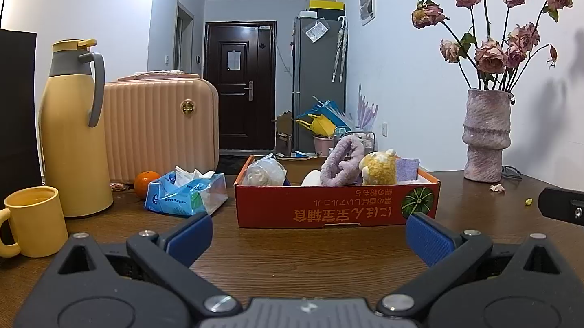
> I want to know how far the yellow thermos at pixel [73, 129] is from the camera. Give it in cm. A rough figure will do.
39 centimeters
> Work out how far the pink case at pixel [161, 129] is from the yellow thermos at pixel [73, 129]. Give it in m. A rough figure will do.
0.21 meters
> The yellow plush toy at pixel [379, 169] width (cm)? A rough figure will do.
6 centimeters
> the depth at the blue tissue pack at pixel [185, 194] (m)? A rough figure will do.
0.48 meters
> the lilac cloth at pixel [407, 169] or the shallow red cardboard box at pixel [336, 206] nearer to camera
the shallow red cardboard box
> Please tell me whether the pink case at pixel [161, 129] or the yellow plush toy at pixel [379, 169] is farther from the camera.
the pink case
